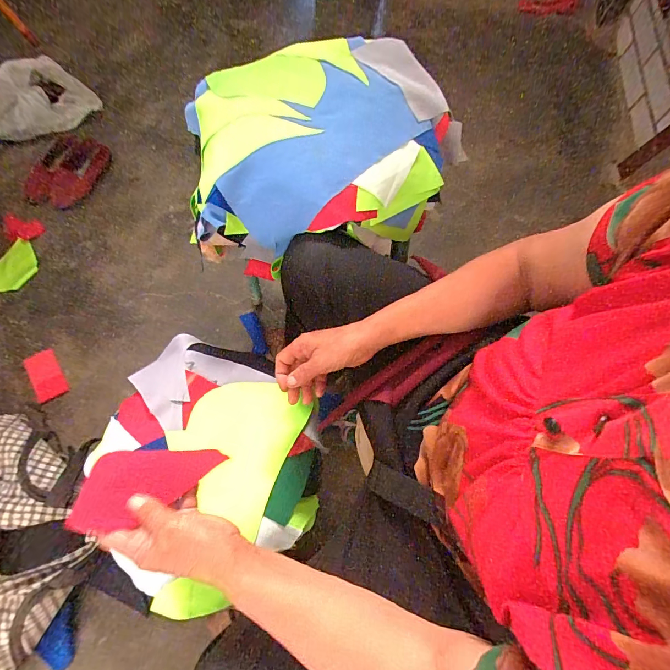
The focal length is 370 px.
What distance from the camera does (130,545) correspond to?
0.343 meters

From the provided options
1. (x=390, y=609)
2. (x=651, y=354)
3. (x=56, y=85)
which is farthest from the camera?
(x=56, y=85)

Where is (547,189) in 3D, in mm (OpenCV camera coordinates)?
(707, -485, 1243)

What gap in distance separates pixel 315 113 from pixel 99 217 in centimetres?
90.5

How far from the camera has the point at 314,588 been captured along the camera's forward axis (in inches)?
13.34

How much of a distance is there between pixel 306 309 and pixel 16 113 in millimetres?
1311

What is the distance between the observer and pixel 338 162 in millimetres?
506

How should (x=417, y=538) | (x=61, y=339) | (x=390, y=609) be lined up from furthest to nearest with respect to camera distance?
(x=61, y=339) > (x=417, y=538) > (x=390, y=609)

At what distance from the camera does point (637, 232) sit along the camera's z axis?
26.4 cm

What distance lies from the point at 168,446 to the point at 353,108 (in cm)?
55.6

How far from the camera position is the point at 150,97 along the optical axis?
4.384 feet

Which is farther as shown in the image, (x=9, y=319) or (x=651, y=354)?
(x=9, y=319)

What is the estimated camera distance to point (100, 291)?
1030mm

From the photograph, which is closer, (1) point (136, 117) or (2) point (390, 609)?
(2) point (390, 609)

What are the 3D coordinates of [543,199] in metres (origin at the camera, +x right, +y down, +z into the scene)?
(0.709, -0.462, 1.270)

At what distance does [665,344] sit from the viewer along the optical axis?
0.645ft

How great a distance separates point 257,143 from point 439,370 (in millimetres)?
407

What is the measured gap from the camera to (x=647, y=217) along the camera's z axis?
259 mm

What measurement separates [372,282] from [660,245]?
13.48 inches

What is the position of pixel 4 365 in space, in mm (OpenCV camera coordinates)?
(-821, 76, 925)

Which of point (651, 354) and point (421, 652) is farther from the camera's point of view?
point (421, 652)

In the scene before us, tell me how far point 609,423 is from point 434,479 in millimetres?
212

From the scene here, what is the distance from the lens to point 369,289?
0.553 meters
